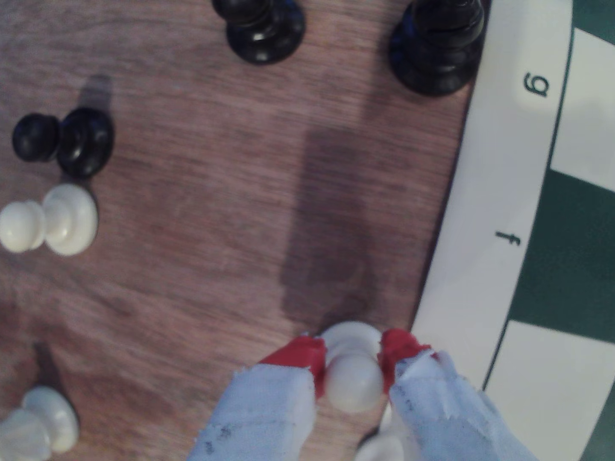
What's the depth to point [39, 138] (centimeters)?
10.0
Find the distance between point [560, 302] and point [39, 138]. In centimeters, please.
12.6
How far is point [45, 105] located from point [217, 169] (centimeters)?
5.9
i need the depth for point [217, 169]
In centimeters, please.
12.3
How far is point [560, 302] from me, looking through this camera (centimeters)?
11.3
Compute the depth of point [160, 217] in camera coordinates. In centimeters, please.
12.6
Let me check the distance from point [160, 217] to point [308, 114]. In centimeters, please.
4.4
